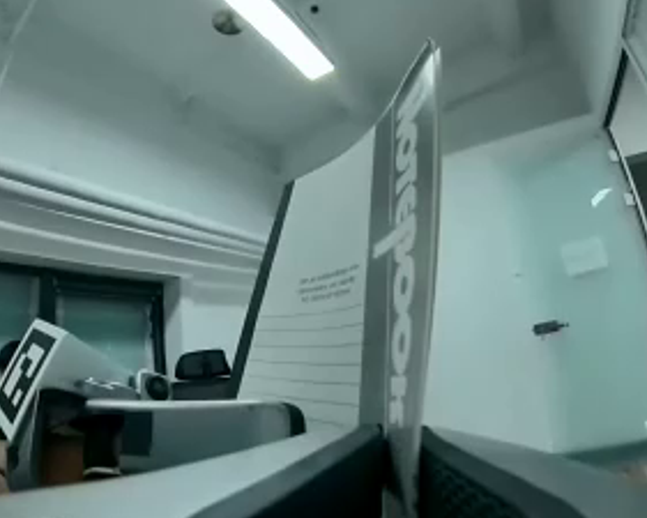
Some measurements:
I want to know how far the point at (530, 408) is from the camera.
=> Estimated at 187.0 cm.
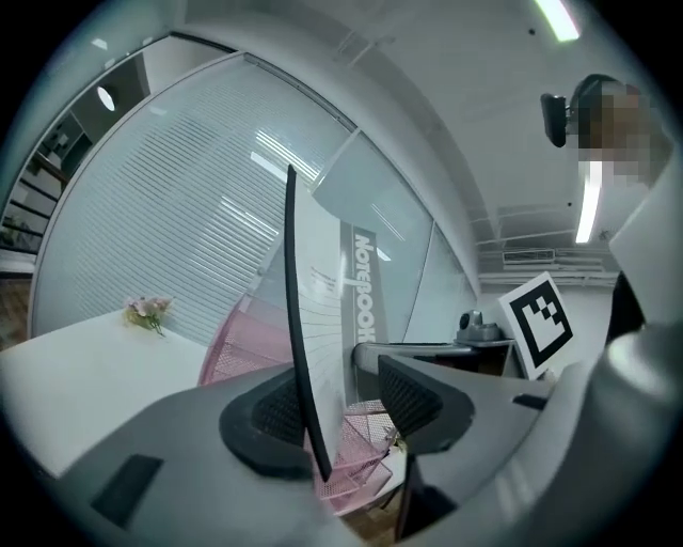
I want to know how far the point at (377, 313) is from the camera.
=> Estimated at 17.5 cm.
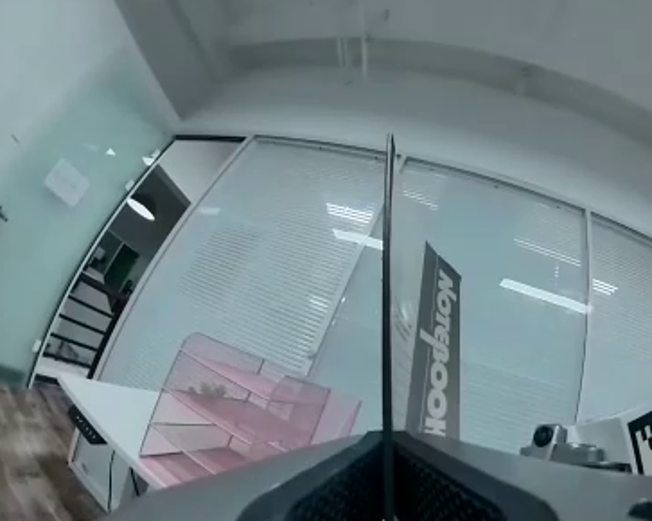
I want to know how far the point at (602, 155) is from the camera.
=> Estimated at 114.5 cm.
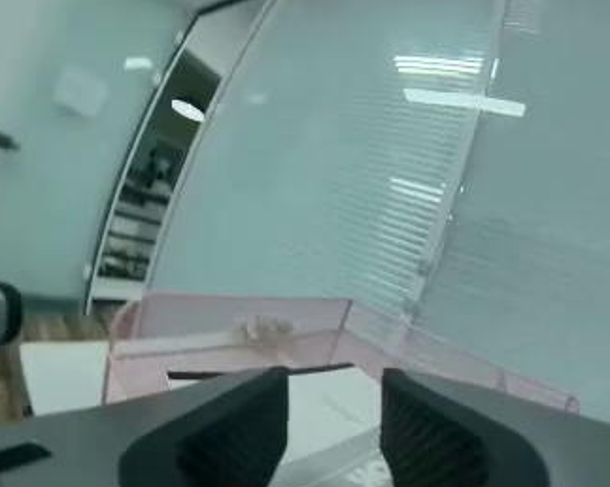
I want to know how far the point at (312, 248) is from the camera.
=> Estimated at 80.0 cm.
